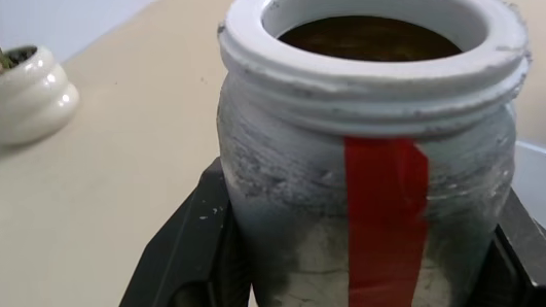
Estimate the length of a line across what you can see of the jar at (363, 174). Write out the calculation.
Real span ≈ 4.3 cm
Edge pixels: (224, 174), (511, 174)
Span in the image = 511 - 224 = 287 px
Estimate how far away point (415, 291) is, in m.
0.062
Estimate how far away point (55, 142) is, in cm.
43.9
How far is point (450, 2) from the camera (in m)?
0.063
